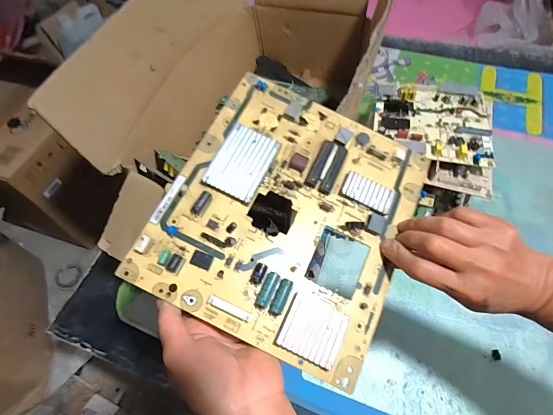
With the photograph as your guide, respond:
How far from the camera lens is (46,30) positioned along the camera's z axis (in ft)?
3.552

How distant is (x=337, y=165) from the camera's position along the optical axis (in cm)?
32.9

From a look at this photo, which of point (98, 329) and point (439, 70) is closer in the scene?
point (98, 329)

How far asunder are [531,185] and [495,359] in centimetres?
35.1

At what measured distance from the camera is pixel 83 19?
106.5 cm

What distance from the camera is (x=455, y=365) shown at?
1.654ft

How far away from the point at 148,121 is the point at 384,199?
1.495 feet

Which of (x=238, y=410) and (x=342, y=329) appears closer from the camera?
(x=238, y=410)

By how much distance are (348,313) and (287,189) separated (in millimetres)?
125

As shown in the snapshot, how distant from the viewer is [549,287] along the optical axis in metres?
0.278

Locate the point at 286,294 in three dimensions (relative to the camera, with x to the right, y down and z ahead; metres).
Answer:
(0.008, 0.073, 0.281)

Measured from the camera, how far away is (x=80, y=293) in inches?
23.52

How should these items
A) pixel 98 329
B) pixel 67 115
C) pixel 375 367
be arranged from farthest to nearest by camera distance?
pixel 98 329 → pixel 375 367 → pixel 67 115

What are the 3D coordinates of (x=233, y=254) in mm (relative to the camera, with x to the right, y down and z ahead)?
(-38, 41, 295)

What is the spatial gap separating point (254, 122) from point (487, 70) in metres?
0.780

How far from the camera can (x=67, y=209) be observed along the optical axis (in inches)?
33.24

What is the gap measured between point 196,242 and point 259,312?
82 mm

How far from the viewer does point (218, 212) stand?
1.004 ft

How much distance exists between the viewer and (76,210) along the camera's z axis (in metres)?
0.869

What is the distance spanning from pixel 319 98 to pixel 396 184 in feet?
1.358

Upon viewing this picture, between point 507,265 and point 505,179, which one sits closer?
point 507,265

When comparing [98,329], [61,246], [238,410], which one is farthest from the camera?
[61,246]

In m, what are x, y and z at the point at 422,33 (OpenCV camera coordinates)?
(0.496, -0.592, 1.134)
